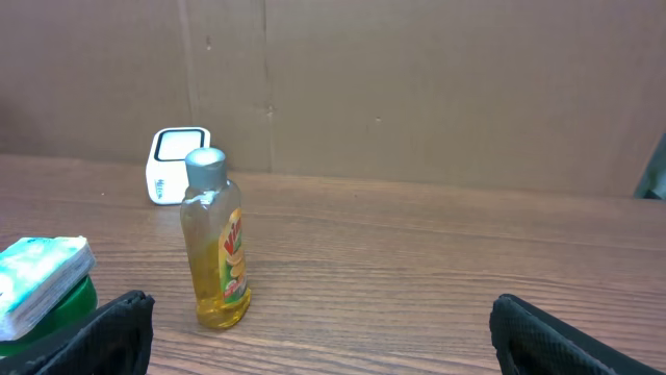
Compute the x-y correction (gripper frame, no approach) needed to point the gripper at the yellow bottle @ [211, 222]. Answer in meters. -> It's 0.097 meters to the left and 0.070 meters down in the gripper's frame.
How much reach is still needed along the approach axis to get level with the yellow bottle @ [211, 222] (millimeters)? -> Roughly 165 millimeters ahead of the tips.
